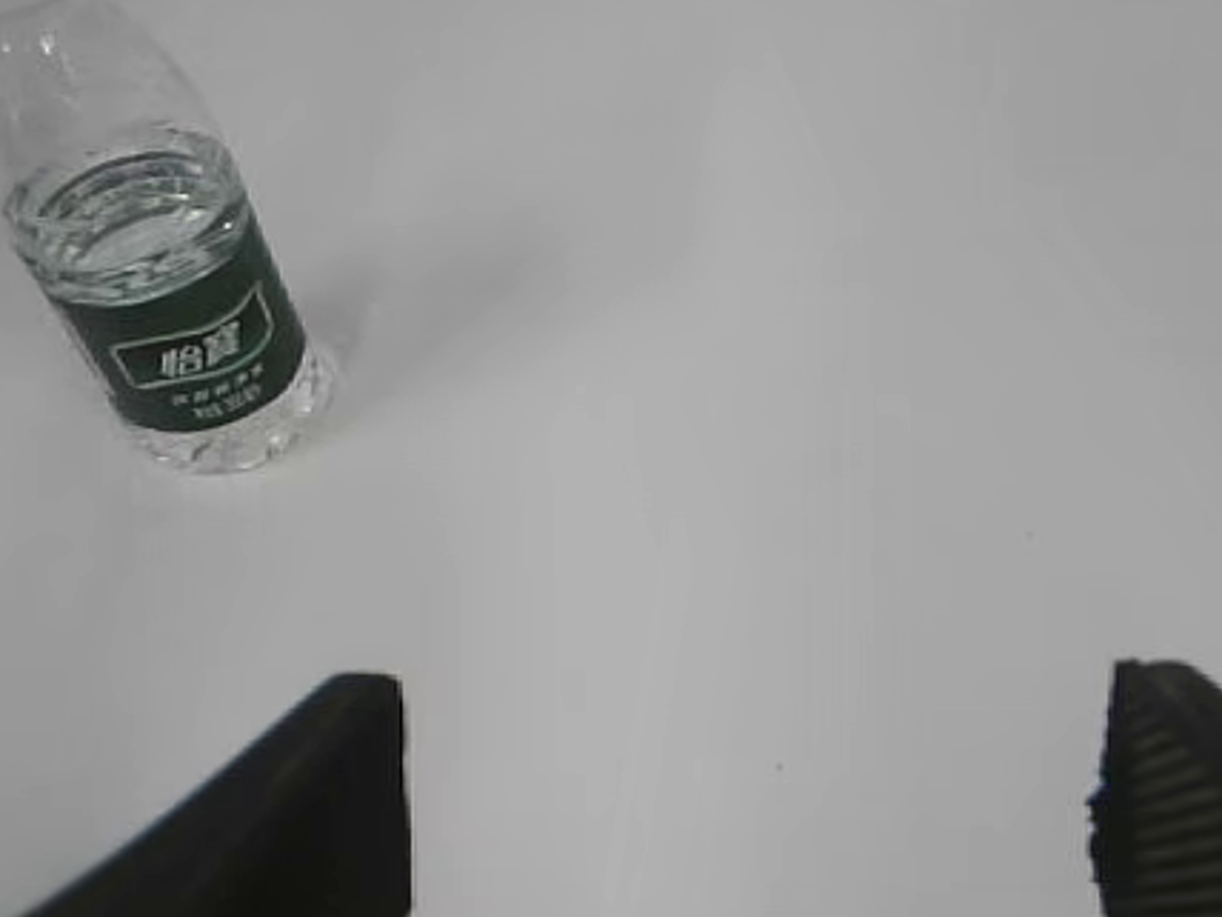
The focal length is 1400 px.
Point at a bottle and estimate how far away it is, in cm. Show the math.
Pixel: (118, 187)
Opposite edges: (7, 220), (209, 119)
Span in pixels = sqrt((209 - 7)^2 + (220 - 119)^2) = 226 px
Real span: about 5.6 cm
Distance from the camera = focal length * real span / span in pixels = 1400 * 5.6 / 226 = 34.7 cm
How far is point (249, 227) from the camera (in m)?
0.39
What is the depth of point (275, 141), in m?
0.52
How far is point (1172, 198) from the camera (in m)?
0.49
